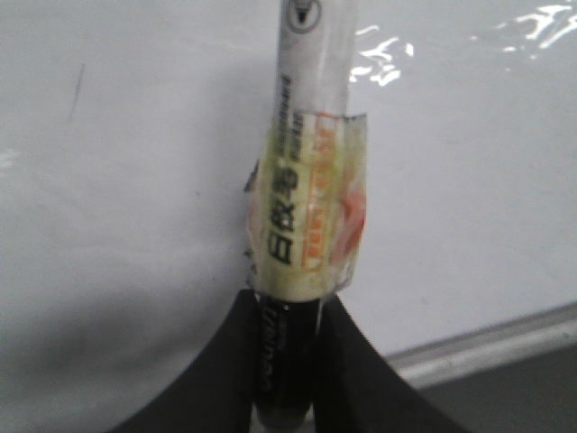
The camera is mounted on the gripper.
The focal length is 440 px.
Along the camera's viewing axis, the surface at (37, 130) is 129 millimeters out.
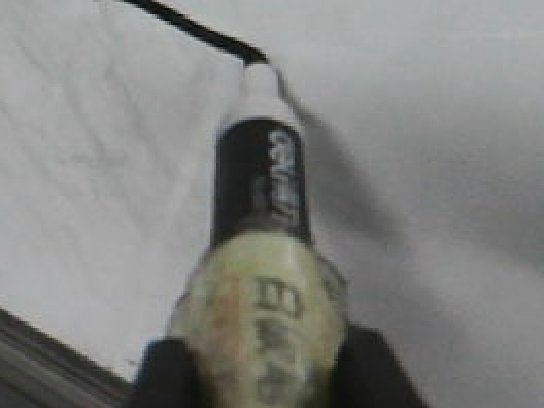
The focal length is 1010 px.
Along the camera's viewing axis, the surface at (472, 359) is 189 millimeters out.
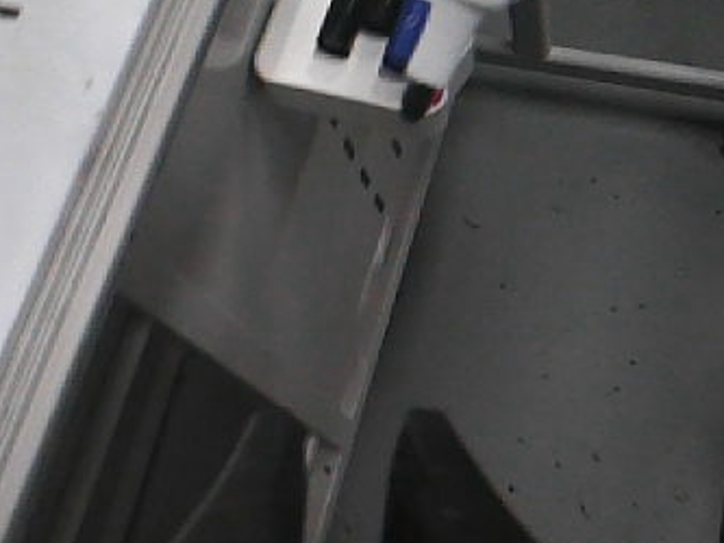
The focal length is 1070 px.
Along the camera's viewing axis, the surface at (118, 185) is 281 millimeters out.
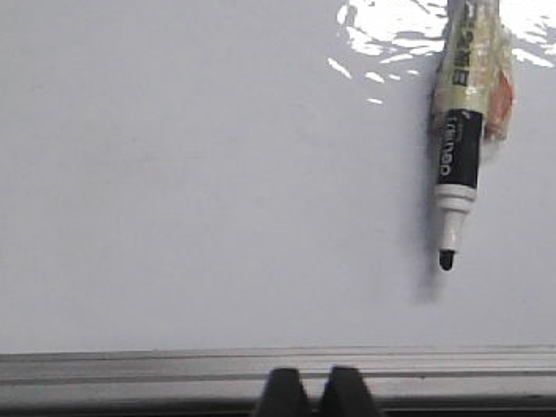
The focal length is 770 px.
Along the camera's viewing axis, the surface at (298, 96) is 301 millimeters out.
